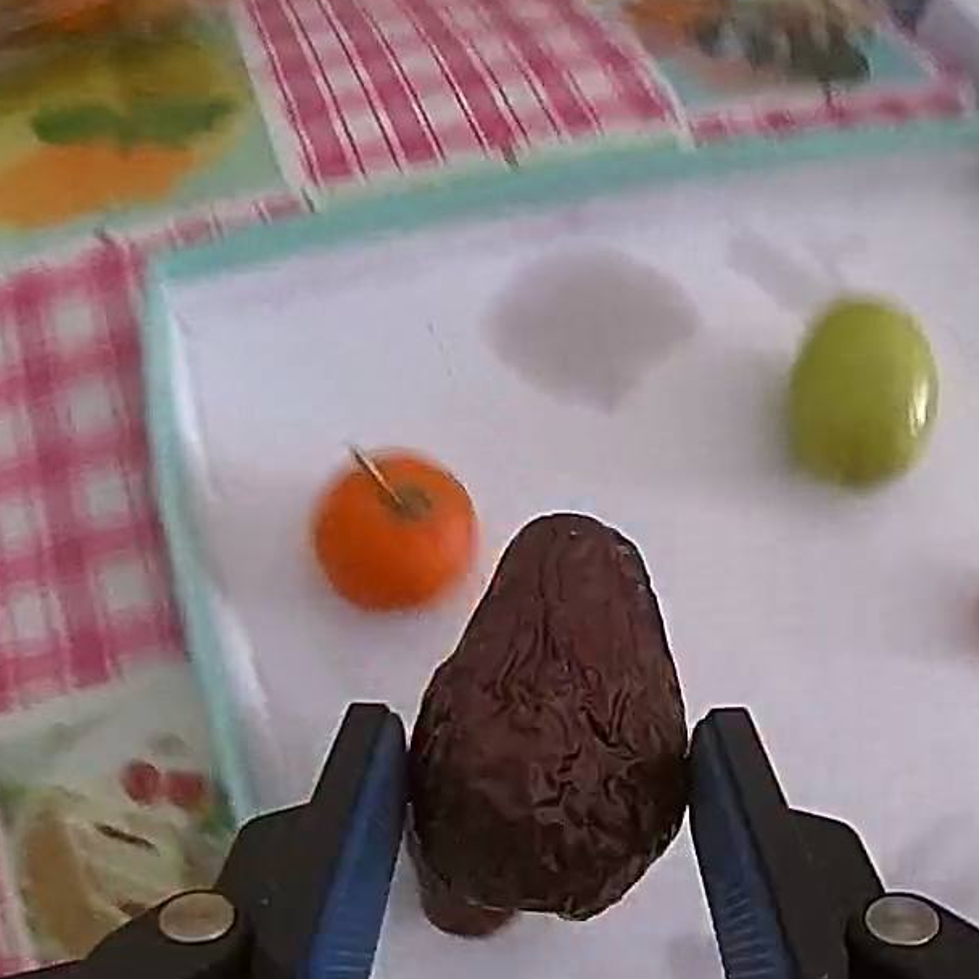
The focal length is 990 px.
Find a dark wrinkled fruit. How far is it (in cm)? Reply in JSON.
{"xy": [549, 743], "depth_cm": 11.0}
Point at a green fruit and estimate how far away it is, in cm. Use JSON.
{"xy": [862, 387], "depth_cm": 22.6}
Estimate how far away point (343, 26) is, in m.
0.316
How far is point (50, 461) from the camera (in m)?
0.231
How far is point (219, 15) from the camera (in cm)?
31.6
